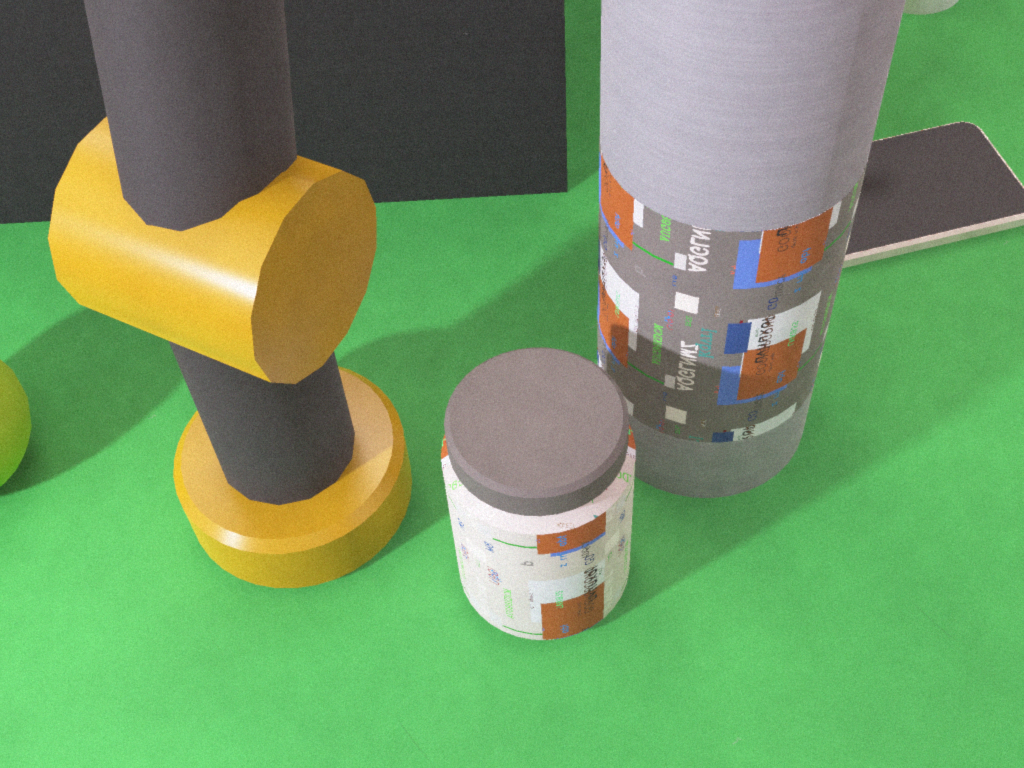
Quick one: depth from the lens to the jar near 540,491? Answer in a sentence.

Looking through the camera, the jar near 540,491 is about 39.8 centimeters away.

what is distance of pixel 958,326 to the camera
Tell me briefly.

In camera coordinates, pixel 958,326 has a depth of 56.2 centimeters.

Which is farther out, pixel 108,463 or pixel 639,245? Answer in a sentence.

Between pixel 108,463 and pixel 639,245, the object deeper in the scene is pixel 108,463.

